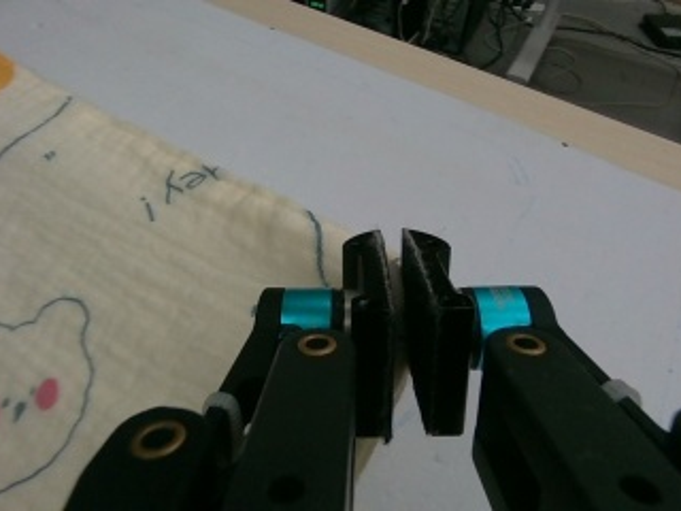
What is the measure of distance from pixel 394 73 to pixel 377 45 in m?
0.039

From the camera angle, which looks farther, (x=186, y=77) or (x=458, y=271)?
(x=186, y=77)

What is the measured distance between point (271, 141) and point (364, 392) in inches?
7.13

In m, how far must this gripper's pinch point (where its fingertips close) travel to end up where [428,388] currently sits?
0.038

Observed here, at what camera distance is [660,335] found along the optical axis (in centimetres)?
17.5

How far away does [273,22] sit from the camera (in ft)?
1.036

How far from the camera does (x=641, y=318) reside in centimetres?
17.9

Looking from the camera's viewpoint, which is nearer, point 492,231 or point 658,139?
point 492,231

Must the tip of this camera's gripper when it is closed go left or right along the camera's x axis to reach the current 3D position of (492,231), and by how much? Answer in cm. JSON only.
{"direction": "right", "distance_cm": 5.7}

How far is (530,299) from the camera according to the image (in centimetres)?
7.9

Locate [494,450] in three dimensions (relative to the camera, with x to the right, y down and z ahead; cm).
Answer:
(2.3, 2.9, 6.8)

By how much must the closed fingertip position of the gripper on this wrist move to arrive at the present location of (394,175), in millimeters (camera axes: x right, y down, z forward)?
(16, -45, 110)

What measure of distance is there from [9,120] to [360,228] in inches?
5.23

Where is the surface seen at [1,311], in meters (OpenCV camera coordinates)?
(-0.097, 0.016, 0.132)

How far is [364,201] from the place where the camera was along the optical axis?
8.32 inches

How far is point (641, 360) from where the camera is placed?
0.550 feet

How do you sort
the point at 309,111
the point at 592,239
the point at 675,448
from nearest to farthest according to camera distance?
the point at 675,448
the point at 592,239
the point at 309,111

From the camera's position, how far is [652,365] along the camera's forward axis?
16.7cm

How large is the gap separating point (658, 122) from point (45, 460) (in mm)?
1673

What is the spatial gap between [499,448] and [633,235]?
0.180 meters

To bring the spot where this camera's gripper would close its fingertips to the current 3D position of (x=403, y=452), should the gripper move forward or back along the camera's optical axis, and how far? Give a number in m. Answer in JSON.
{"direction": "forward", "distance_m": 0.033}

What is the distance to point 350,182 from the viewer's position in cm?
21.9

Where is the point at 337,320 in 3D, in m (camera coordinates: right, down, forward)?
(-0.001, 0.011, 0.078)

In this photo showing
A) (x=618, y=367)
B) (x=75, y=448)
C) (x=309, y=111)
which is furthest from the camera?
(x=309, y=111)

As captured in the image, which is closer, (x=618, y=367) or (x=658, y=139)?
(x=618, y=367)

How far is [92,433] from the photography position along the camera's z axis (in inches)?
4.42

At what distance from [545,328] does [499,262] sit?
0.400 feet
